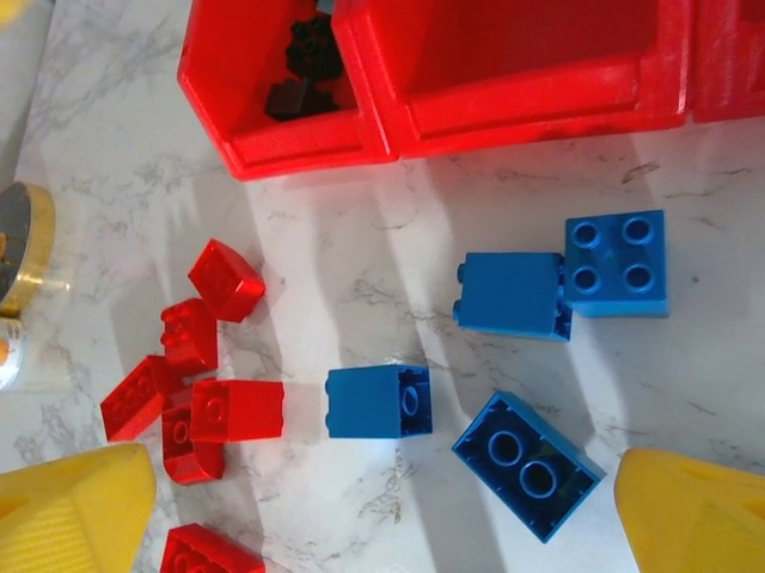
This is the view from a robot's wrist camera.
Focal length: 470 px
> Looking from the camera, should the label 'the blue lego located at <534, 470> is on the left of the small printed can located at <12, 331>' be rejected?
A. yes
B. no
A.
> Held up as a printed transparency and seen from its reverse side, which side of the red lego located at <232, 411> would the blue lego located at <534, 470> be on, right or left?
A. right
B. left
B.
> In pixel coordinates where y counts downward from the top row, which of the blue lego located at <534, 470> or the small printed can located at <12, 331> has the smaller y value?
A. the small printed can
B. the blue lego
A.
> Reading the scene right to left like a line of text, which comes first, the small printed can located at <12, 331> or the red lego located at <232, 411>?
A. the red lego
B. the small printed can
A.
